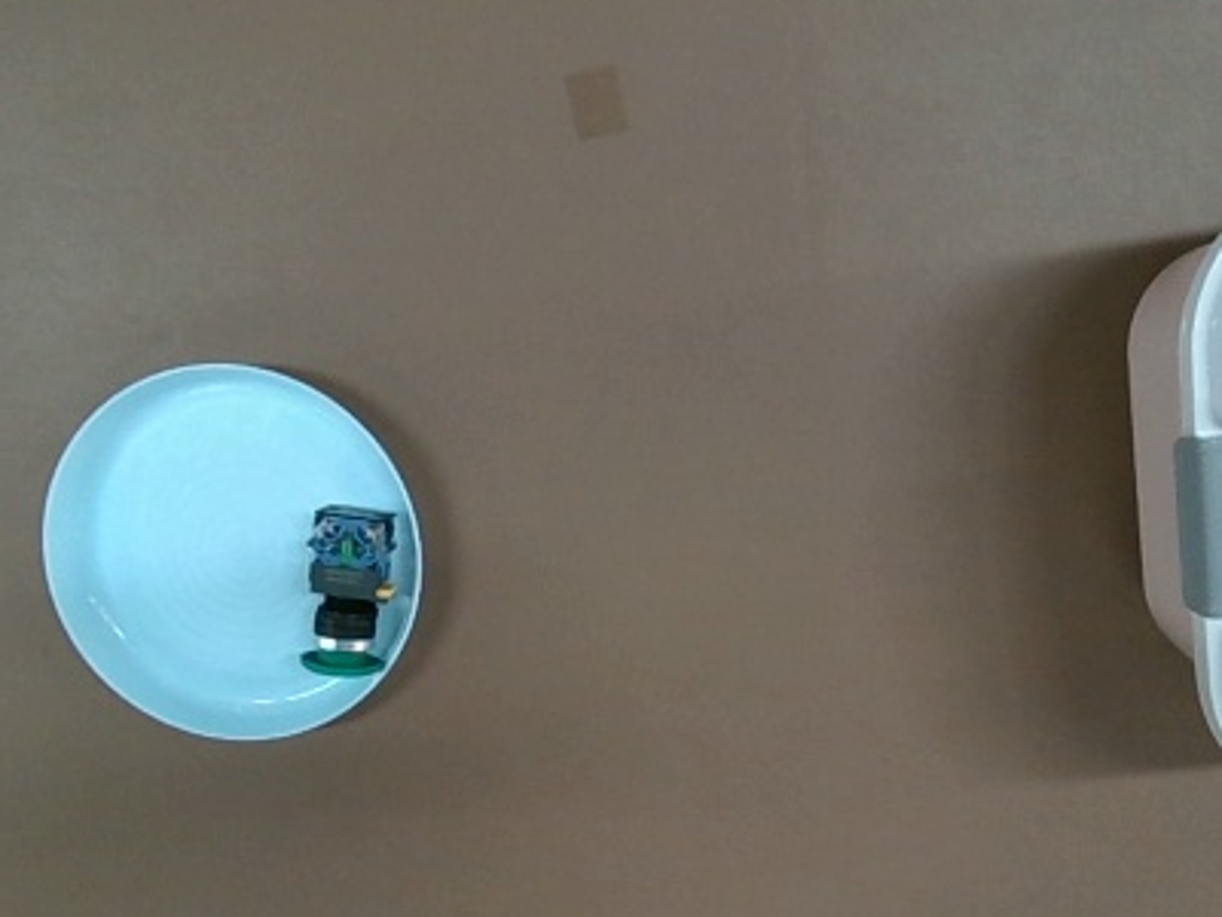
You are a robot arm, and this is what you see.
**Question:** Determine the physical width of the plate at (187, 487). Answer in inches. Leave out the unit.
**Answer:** 7.3

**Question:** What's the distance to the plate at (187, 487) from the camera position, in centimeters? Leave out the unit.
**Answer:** 58.1

